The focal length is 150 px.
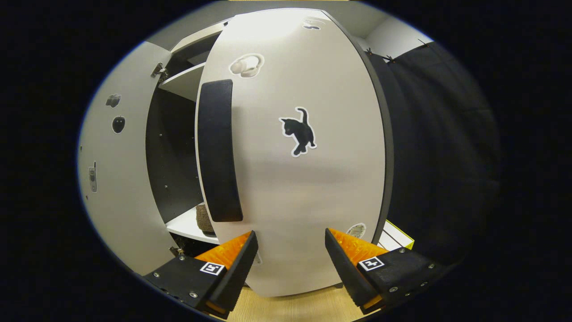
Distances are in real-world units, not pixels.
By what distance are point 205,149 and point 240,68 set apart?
0.488ft

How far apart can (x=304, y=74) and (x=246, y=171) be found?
0.567 ft

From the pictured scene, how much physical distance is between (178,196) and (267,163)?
53.3 cm

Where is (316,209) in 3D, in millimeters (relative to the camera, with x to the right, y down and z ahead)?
(41, 72, 187)

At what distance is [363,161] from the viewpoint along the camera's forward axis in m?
0.18

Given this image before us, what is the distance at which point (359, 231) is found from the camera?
198 mm

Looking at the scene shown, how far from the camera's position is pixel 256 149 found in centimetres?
17.5

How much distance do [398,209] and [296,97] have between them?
0.81 m

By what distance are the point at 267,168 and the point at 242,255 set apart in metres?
0.12

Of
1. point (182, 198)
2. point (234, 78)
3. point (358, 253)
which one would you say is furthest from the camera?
point (182, 198)

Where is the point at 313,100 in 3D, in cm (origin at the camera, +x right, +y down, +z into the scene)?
(3.5, -9.6, 16.8)

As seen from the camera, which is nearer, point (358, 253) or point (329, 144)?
point (358, 253)

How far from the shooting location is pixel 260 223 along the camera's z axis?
0.610ft

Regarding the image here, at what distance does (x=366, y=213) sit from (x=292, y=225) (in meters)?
0.12

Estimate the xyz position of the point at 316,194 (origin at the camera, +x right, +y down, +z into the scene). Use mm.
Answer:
(39, 46, 184)

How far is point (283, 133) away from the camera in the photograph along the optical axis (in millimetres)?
172

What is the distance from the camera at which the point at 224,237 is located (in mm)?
185

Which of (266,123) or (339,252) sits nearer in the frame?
(339,252)

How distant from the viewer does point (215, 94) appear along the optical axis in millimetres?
125

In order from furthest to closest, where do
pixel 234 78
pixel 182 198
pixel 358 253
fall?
pixel 182 198, pixel 234 78, pixel 358 253

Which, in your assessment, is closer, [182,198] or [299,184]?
[299,184]

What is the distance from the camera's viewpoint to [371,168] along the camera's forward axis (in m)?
0.18

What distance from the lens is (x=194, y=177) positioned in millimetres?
555
